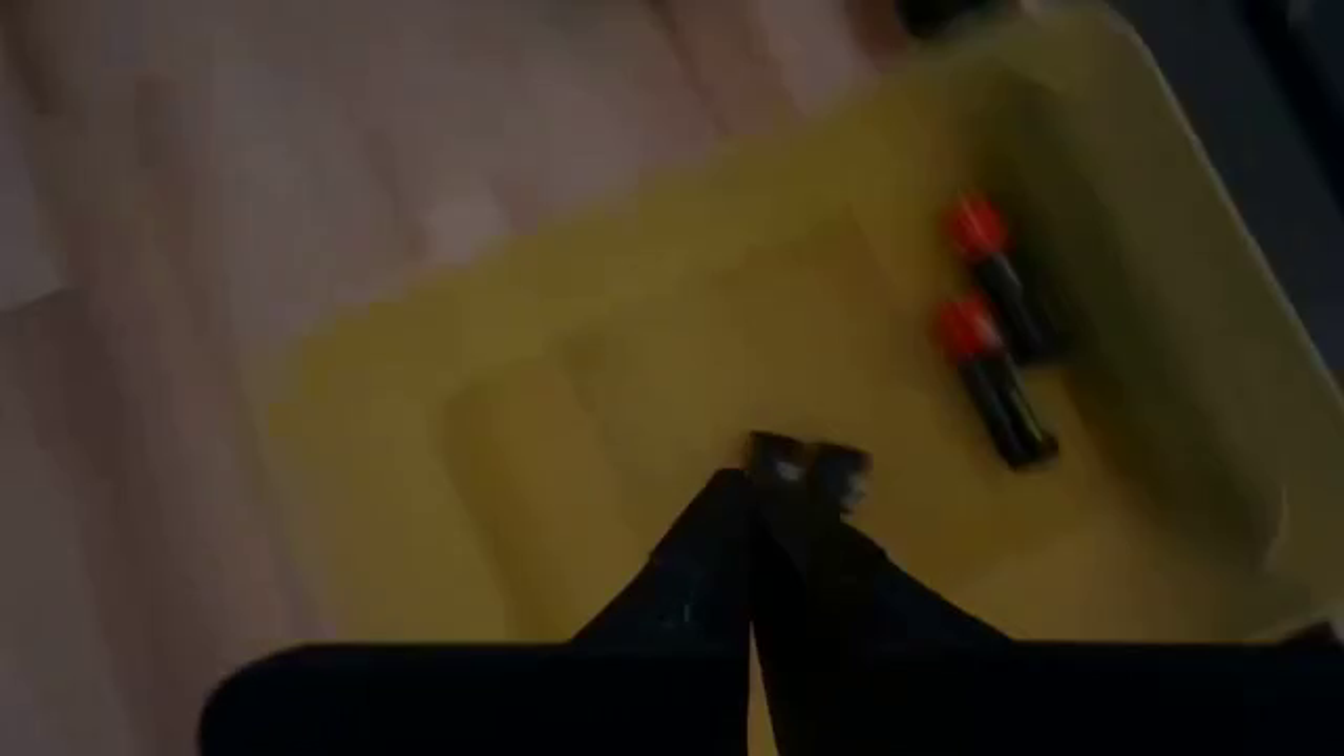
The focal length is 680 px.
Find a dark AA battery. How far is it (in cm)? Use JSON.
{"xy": [973, 343], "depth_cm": 17.4}
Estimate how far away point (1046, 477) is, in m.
0.177
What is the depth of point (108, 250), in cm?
18.9
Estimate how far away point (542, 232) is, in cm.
18.8
